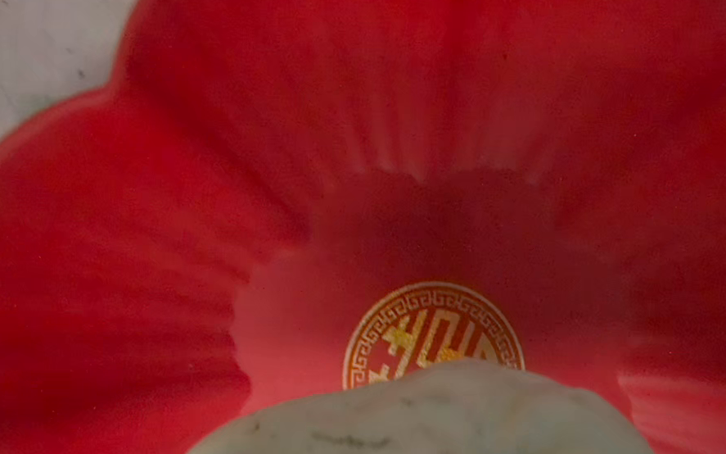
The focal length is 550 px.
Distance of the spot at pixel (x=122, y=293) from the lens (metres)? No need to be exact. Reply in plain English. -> The spot at pixel (x=122, y=293) sits about 0.17 m away.
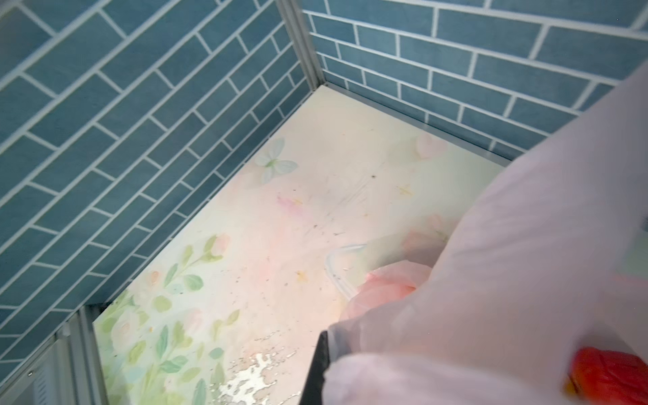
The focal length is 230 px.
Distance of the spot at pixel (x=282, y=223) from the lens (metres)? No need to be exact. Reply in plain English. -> The spot at pixel (x=282, y=223) sits about 0.44 m away.
